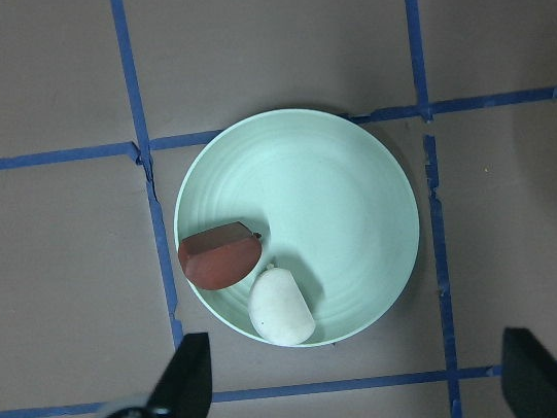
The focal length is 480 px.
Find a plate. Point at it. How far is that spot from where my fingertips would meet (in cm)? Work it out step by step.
Where the fingertips would meet: pixel (352, 344), depth ≈ 16.0 cm
Plate: pixel (305, 176), depth ≈ 40.8 cm
Forward = object depth − fingertip depth = 40.8 − 16.0 = 24.8 cm
Right of the fingertips ≈ -2.1 cm
Down from the fingertips ≈ -5.4 cm
Total distance = √(forward² + right² + down²) = √(24.8² + (-2.1)² + (-5.4)²) = 25.5 cm
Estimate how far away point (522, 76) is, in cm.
39.6
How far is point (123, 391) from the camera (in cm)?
47.7
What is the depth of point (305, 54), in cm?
40.3
